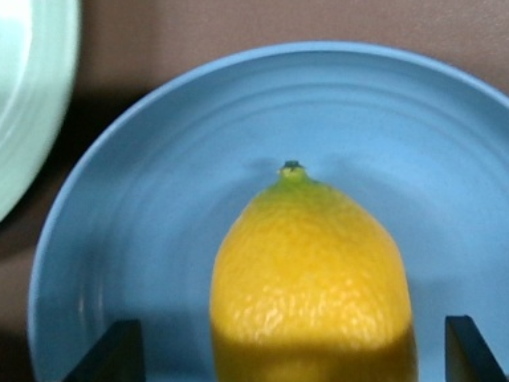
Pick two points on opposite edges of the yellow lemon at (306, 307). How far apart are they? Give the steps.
Actual span ≈ 5.5 cm
Edges: (210, 307), (411, 307)
Span in pixels = 411 - 210 = 201 px
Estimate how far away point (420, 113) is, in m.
0.169
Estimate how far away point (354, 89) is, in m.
0.167
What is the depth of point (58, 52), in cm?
15.6
